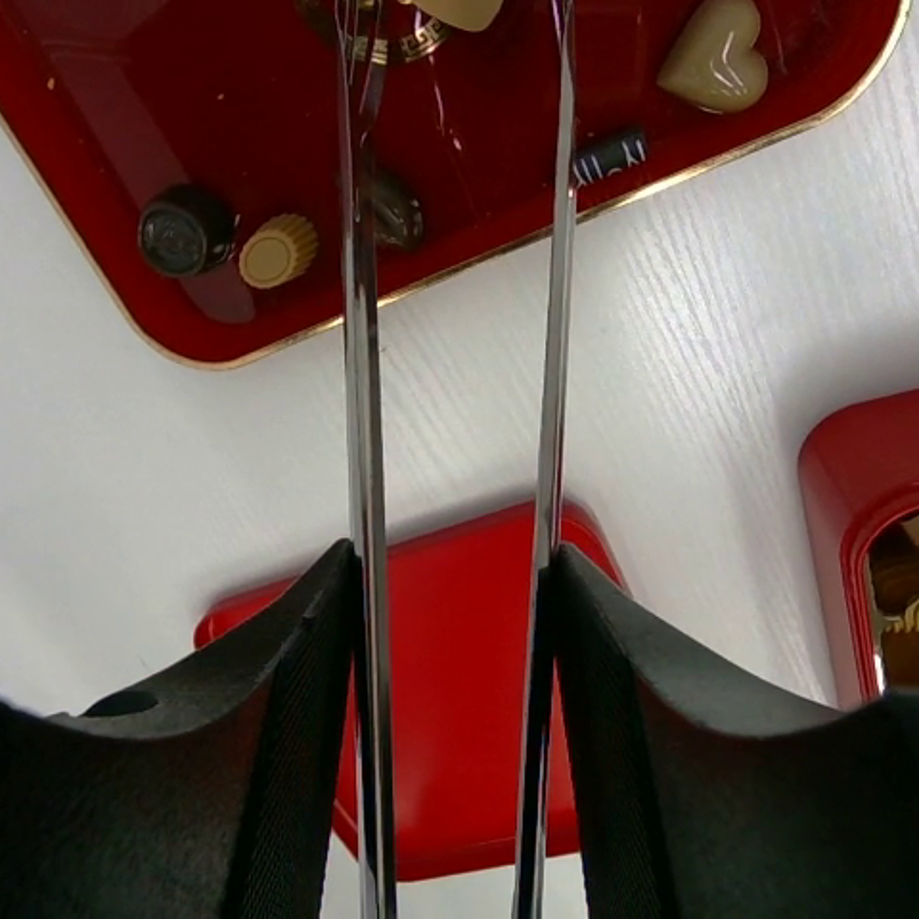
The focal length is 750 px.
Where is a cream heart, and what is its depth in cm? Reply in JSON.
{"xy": [713, 58], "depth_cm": 19.4}
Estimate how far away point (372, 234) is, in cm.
23.1
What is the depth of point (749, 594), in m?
0.289
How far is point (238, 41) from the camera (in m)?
0.217
